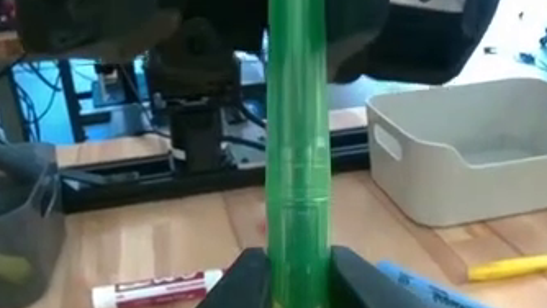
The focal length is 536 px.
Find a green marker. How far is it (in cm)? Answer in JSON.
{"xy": [295, 108], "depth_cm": 10.2}
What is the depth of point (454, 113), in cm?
55.5
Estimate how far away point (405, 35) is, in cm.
17.9
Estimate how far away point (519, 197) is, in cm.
45.6
